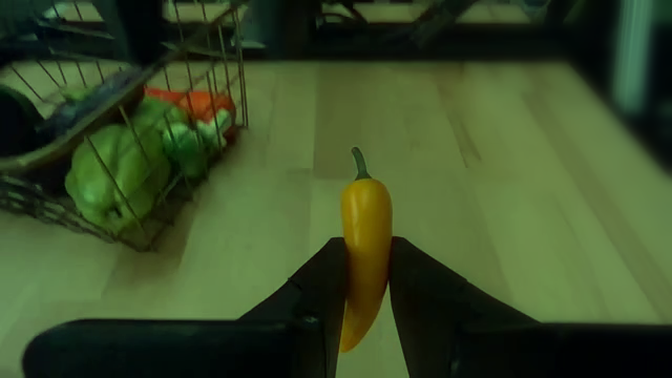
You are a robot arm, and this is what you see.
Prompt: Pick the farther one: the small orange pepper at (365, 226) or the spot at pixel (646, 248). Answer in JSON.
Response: {"estimate": "spot at pixel (646, 248)"}

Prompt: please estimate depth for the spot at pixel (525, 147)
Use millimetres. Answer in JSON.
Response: {"estimate_mm": 331}

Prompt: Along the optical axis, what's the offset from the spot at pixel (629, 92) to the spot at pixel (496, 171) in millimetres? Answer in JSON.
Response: {"estimate_mm": -68}

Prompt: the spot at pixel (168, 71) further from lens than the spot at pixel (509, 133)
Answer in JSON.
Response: {"estimate": true}

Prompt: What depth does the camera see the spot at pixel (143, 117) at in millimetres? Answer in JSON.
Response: {"estimate_mm": 264}

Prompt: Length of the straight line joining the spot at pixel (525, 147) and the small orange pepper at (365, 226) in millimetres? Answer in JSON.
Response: {"estimate_mm": 296}

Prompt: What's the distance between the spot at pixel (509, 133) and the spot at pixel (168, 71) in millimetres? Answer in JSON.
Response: {"estimate_mm": 398}

